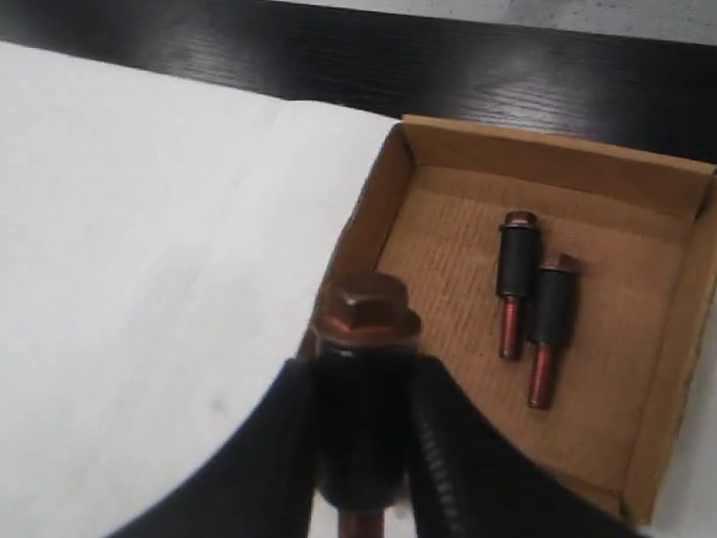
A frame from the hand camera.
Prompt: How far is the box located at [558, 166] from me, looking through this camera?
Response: 30.4 cm

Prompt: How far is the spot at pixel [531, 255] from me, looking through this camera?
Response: 30.0 cm

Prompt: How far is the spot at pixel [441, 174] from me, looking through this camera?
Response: 34.7 cm

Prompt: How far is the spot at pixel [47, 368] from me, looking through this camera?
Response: 39.7 cm

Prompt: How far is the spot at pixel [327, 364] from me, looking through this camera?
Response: 10.7 cm

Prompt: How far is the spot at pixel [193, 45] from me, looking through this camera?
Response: 45.7 cm

